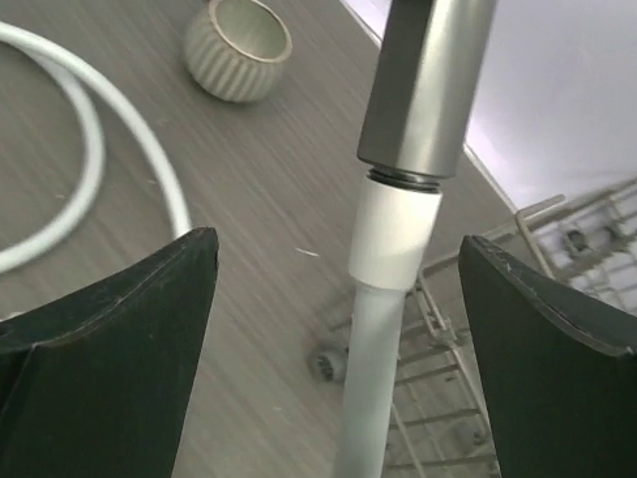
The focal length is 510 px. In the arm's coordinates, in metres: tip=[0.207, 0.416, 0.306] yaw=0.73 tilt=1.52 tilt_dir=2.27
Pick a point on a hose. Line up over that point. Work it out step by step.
Hose: pixel (75, 76)
Where the gripper would land: (335, 245)
Gap right in the image ~ -0.111 m
Gap up in the image ~ 0.259 m
Image right, in the arm's axes = (cos(yaw), sin(yaw)) = (cos(0.73), sin(0.73)) = (0.745, 0.667)
Image up, in the arm's axes = (-sin(yaw), cos(yaw)) = (-0.667, 0.745)
Move = gap right * image right + gap up * image up = -0.111 * (0.745, 0.667) + 0.259 * (-0.667, 0.745) = (-0.255, 0.119) m
Target = tip + move = (0.207, 0.416) + (-0.255, 0.119) = (-0.048, 0.535) m
Distance to move = sqrt((-0.255)**2 + 0.119**2) = 0.281 m
Already lined up (within 0.02 m)? 0.281 >= 0.02, so no
